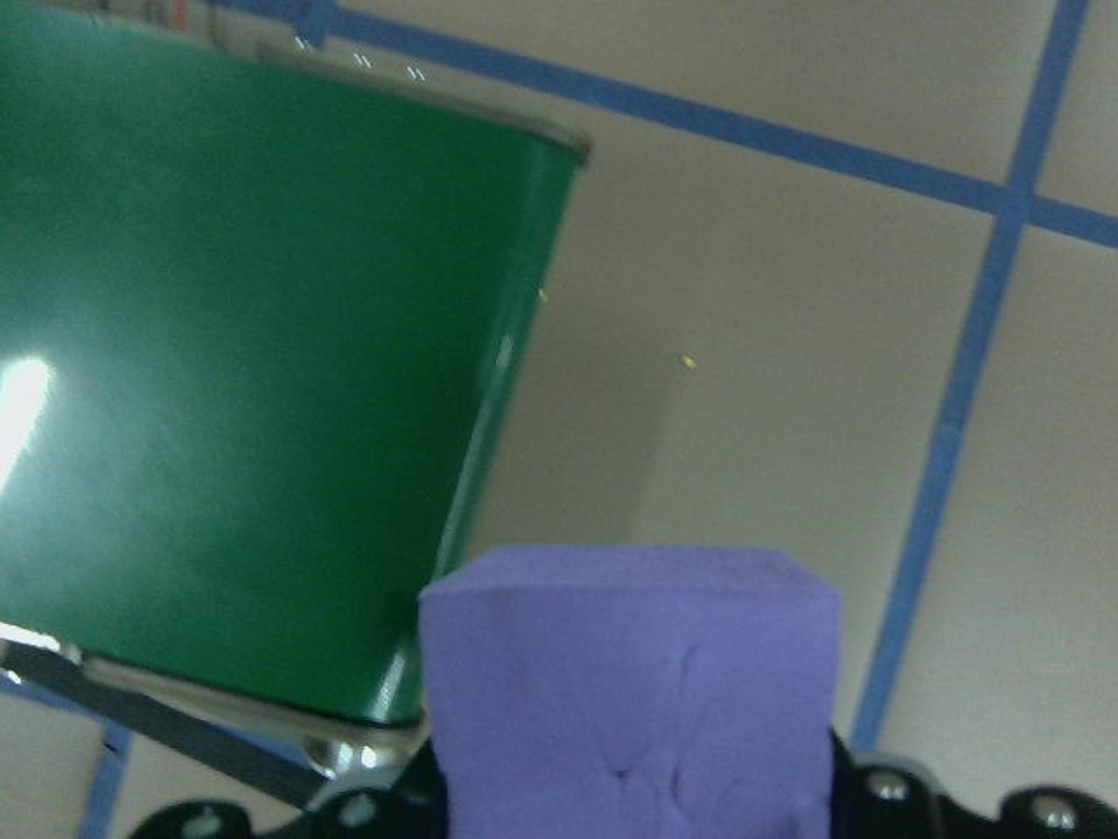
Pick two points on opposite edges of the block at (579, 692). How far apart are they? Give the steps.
Physical size ≈ 5.5 cm
Opposite edges: (427, 692), (834, 692)
Size in the image = 834 - 427 = 407 px
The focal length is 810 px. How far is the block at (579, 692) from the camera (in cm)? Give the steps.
Depth = focal length · physical size / size in the image = 810 · 5.5 / 407 = 10.9 cm
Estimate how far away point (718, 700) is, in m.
0.109
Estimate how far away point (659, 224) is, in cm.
26.5
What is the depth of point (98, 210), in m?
0.199
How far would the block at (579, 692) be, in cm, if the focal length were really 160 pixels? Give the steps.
Depth = focal length · physical size / size in the image = 160 · 5.5 / 407 = 2.2 cm
